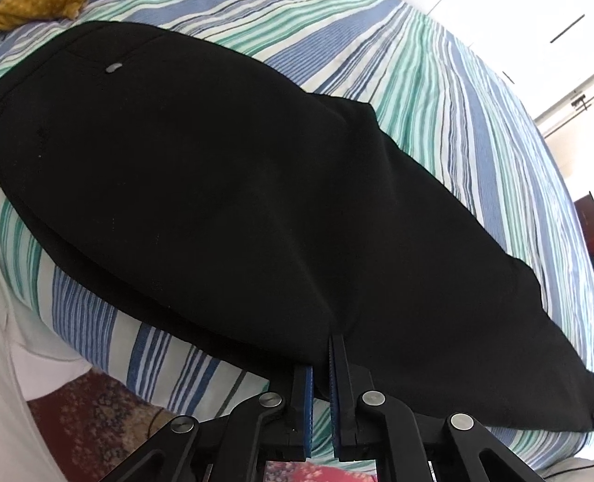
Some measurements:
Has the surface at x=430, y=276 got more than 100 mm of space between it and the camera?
Yes.
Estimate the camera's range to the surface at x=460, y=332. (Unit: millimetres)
176 mm.
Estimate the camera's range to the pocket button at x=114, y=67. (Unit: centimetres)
14.8 cm.
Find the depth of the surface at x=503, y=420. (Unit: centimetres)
15.1 cm.
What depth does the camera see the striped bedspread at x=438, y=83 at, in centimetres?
44.2 cm.
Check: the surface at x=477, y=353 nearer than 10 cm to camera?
No.
